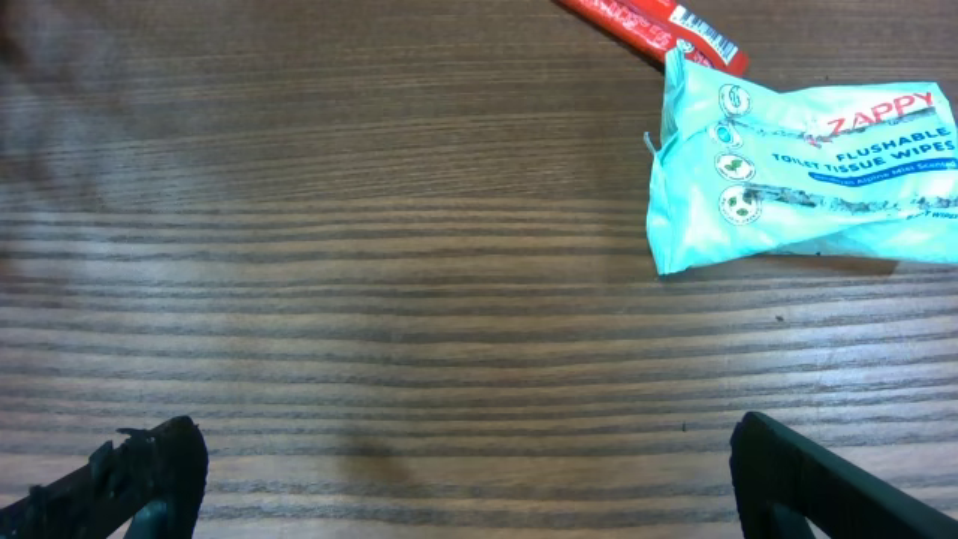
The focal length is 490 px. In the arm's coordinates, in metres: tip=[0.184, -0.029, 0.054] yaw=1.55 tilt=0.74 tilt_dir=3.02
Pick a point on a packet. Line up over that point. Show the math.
Packet: at (810, 171)
Going straight down, the gripper lands at: (459, 429)
Offset right in the image ≈ 0.122 m
Offset up in the image ≈ 0.088 m
Image right, in the arm's axes = (cos(yaw), sin(yaw)) = (cos(1.55), sin(1.55)) = (0.021, 1.000)
Image up, in the arm's axes = (-sin(yaw), cos(yaw)) = (-1.000, 0.021)
Move = offset right * image right + offset up * image up = 0.122 * (0.021, 1.000) + 0.088 * (-1.000, 0.021) = (-0.085, 0.124) m
New position = tip + move = (0.184, -0.029) + (-0.085, 0.124) = (0.099, 0.095) m
Distance to move = sqrt((-0.085)^2 + 0.124^2) = 0.150 m
Already lined up (within 0.02 m)? 0.150 >= 0.02, so no
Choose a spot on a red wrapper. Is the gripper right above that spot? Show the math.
Red wrapper: at (653, 23)
Going straight down, the gripper lands at: (459, 429)
Offset right in the image ≈ 0.080 m
Offset up in the image ≈ 0.165 m
Image right, in the arm's axes = (cos(yaw), sin(yaw)) = (cos(1.55), sin(1.55)) = (0.021, 1.000)
Image up, in the arm's axes = (-sin(yaw), cos(yaw)) = (-1.000, 0.021)
Move = offset right * image right + offset up * image up = 0.080 * (0.021, 1.000) + 0.165 * (-1.000, 0.021) = (-0.163, 0.083) m
New position = tip + move = (0.184, -0.029) + (-0.163, 0.083) = (0.021, 0.054) m
Distance to move = sqrt((-0.163)^2 + 0.083^2) = 0.183 m
Lined up (within 0.02 m)? 0.183 >= 0.02, so no
